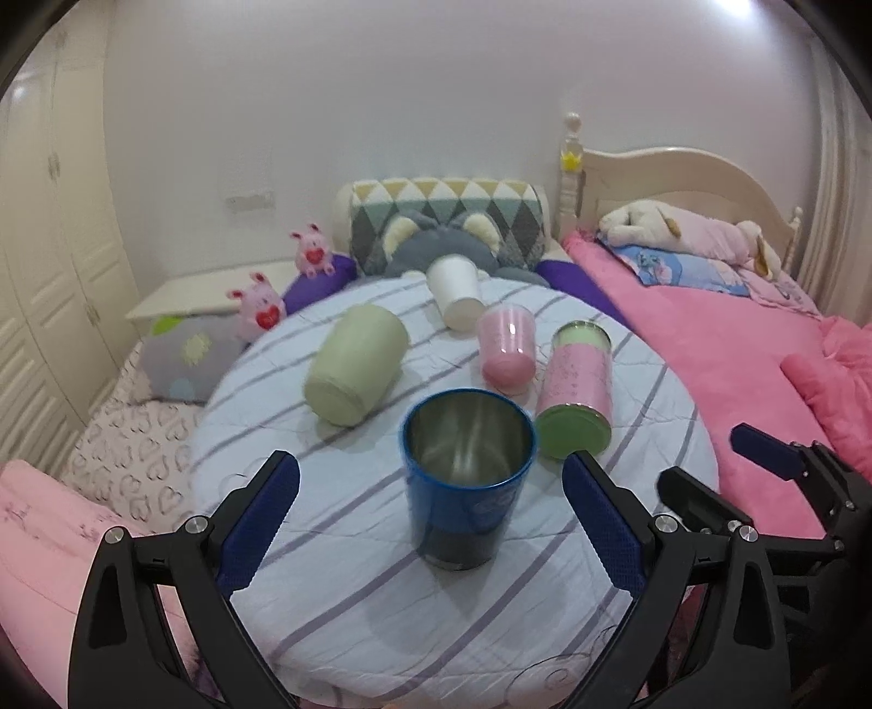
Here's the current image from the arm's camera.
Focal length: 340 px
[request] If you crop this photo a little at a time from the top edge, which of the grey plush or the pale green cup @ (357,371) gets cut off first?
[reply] The grey plush
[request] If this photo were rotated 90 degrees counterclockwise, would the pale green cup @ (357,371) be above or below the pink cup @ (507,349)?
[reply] Below
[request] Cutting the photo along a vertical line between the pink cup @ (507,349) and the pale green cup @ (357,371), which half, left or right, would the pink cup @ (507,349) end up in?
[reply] Right
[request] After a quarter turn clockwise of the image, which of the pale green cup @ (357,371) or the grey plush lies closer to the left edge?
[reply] The pale green cup
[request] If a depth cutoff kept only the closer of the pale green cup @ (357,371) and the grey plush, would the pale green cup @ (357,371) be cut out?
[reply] No
